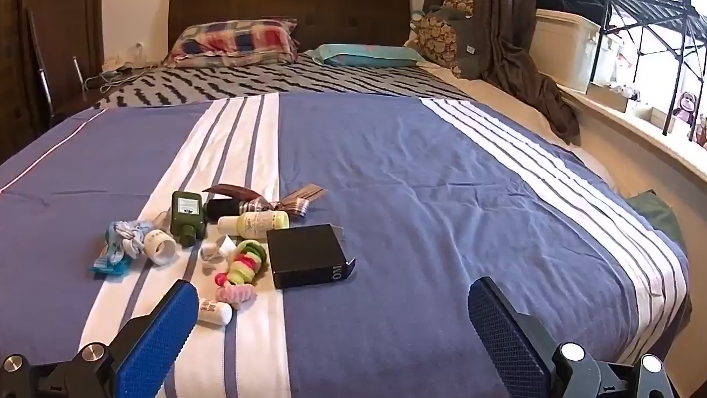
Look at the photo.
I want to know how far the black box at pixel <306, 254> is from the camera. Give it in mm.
Approximately 318 mm.
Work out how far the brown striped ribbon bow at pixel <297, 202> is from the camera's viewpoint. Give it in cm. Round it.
Approximately 41 cm.
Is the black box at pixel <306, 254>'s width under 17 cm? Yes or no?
Yes.
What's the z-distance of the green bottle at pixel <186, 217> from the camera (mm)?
Approximately 364 mm.
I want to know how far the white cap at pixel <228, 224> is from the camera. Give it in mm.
Approximately 370 mm.
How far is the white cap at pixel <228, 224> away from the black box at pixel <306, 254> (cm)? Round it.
Approximately 11 cm.
